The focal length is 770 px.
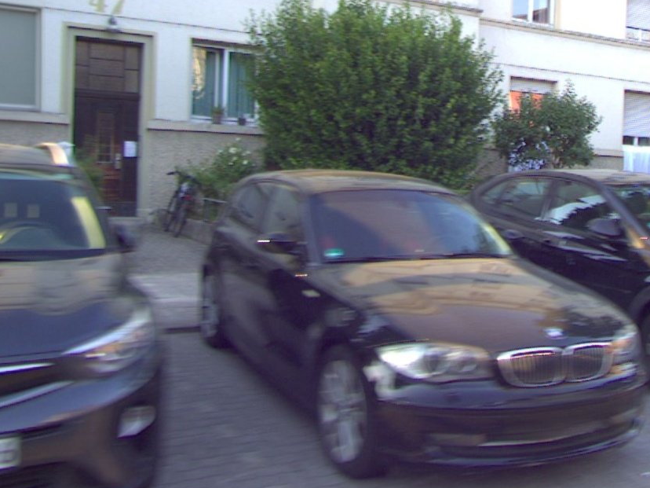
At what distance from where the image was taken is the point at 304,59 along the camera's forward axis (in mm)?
13308

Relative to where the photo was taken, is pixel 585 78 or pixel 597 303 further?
pixel 585 78

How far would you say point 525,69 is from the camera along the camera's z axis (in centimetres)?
1978

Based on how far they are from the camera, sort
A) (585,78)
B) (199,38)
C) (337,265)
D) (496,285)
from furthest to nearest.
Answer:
(585,78), (199,38), (337,265), (496,285)

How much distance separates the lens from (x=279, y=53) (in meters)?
13.7

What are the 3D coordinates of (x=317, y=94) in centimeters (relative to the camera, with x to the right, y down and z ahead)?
(-12, -243, 1302)

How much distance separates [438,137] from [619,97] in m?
10.9

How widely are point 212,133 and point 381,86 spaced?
16.0 feet

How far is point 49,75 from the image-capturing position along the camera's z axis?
1517cm

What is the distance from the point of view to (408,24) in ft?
46.0

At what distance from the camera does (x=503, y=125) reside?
1792 cm

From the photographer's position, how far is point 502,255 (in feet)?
15.4

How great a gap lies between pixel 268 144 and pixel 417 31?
16.0 ft

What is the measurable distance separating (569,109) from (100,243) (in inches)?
603

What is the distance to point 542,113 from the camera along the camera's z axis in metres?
17.3

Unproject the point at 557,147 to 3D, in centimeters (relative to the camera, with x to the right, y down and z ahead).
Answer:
(566, -224, 1819)

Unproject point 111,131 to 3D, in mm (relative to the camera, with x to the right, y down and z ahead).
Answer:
(-4294, -2209, 16117)

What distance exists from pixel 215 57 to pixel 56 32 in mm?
3336

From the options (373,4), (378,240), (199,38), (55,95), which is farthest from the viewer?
(199,38)

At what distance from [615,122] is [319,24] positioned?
1129cm

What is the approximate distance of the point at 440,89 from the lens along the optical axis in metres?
12.8

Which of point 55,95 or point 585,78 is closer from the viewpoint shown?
point 55,95

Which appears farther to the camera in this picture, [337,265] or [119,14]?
[119,14]
